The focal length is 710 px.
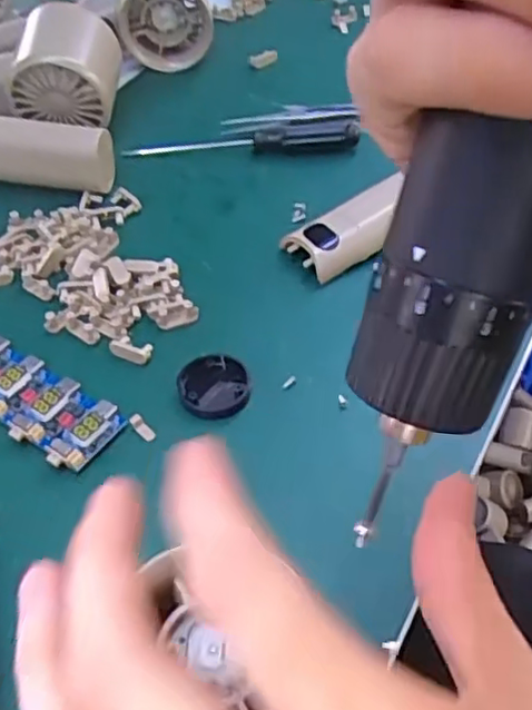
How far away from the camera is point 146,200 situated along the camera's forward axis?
1.267 ft

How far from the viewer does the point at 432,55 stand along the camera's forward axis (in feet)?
0.39

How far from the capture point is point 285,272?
0.35 meters

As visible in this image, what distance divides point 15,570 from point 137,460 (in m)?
0.06

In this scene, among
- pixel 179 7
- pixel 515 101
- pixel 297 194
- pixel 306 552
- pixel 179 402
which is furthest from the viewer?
pixel 179 7

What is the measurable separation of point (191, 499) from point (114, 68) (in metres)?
0.37

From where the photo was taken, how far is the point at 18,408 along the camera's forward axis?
0.30 meters

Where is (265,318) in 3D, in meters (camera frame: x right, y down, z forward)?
(0.000, -0.017, 0.330)

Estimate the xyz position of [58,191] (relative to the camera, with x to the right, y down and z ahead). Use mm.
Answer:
(-110, -87, 391)

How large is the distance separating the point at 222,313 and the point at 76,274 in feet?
0.24

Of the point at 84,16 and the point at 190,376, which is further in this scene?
the point at 84,16

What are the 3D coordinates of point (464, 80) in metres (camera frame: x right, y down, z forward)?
(0.033, -0.045, 0.117)

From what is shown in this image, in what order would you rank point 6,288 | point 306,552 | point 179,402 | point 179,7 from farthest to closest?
point 179,7
point 6,288
point 179,402
point 306,552

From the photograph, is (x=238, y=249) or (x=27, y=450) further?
(x=238, y=249)

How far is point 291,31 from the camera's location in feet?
1.66

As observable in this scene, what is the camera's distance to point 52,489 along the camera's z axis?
0.28 metres

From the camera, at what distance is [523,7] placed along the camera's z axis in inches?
4.32

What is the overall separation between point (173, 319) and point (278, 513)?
4.15 inches

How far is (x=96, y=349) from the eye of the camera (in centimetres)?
32.3

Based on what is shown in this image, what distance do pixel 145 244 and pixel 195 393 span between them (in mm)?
101

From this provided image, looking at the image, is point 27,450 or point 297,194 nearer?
point 27,450

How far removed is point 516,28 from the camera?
111 millimetres

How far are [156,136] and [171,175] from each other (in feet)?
0.21
